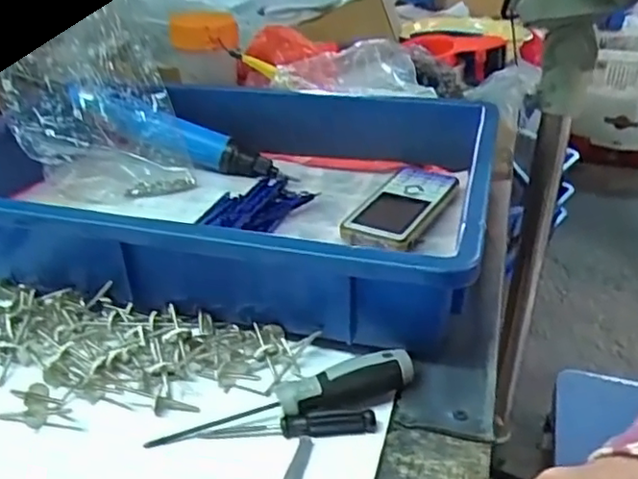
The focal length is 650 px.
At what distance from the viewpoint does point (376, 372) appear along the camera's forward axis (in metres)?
0.36

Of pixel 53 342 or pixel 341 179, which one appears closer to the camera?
pixel 53 342

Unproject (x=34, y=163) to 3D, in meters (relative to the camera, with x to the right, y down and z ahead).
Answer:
(-0.259, -0.069, 0.586)

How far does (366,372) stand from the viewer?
35.7 centimetres

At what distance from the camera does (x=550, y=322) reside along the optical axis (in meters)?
1.67

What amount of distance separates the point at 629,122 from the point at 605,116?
15.2 centimetres

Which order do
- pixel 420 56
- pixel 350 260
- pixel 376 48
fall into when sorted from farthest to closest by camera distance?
pixel 420 56 → pixel 376 48 → pixel 350 260

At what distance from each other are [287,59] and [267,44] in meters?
0.07

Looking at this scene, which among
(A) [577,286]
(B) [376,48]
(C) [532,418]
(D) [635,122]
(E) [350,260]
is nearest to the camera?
(E) [350,260]

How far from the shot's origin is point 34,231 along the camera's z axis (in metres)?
0.42

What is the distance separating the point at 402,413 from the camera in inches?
14.03

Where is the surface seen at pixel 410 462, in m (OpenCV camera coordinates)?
(0.047, 0.114, 0.331)

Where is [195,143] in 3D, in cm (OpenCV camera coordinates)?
(-12.2, -9.4, 63.8)

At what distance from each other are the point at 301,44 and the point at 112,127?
285 millimetres

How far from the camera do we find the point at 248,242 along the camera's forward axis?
37.5 centimetres

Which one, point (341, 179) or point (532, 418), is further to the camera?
point (532, 418)

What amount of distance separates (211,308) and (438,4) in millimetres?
1428

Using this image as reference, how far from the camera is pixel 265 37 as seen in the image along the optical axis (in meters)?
0.82

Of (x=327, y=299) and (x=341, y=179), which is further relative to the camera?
(x=341, y=179)

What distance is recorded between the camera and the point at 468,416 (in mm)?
352

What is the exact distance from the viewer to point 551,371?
1467 millimetres

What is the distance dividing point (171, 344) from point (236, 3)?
74.5 centimetres

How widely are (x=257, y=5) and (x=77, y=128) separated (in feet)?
1.50
